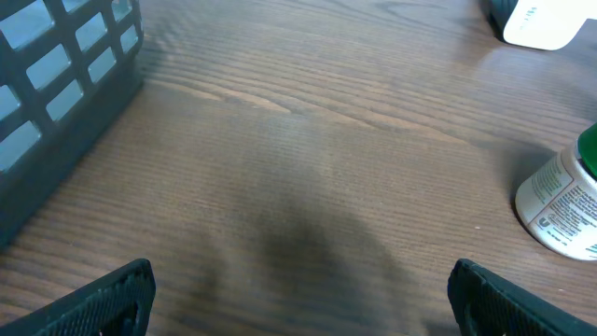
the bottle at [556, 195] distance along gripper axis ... 9.4 cm
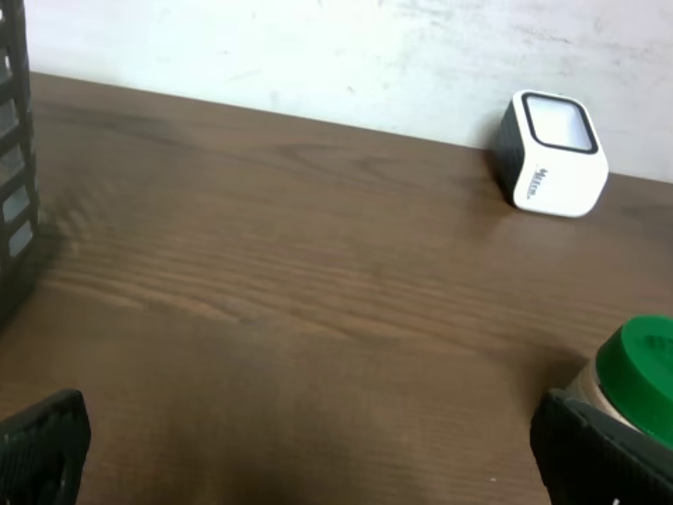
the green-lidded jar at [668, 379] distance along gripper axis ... 8.0 cm
